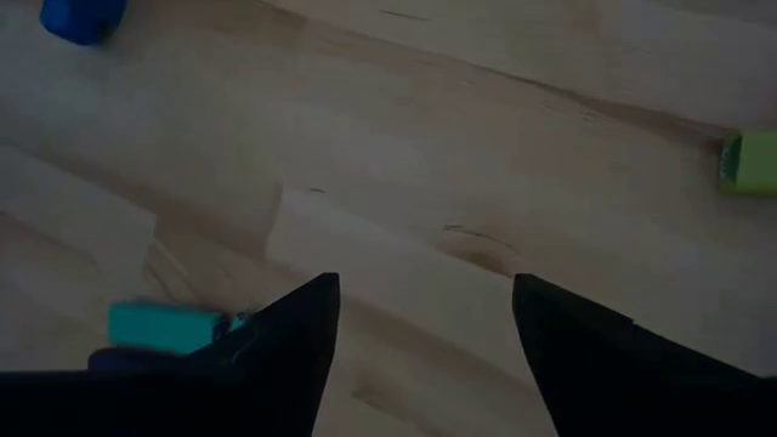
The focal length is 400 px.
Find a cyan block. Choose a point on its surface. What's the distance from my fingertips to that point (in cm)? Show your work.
Where the fingertips would meet: at (429, 287), depth ≈ 10.9 cm
Cyan block: at (164, 327), depth ≈ 22.9 cm
Forward = object depth - fingertip depth = 22.9 - 10.9 = 12.0 cm
Right of the fingertips ≈ -14.4 cm
Down from the fingertips ≈ 4.4 cm
Distance = sqrt(forward^2 + right^2 + down^2) = sqrt(12.0^2 + (-14.4)^2 + 4.4^2) = 19.3 cm
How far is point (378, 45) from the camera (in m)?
0.206
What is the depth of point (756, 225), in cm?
16.5
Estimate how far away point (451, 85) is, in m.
0.197
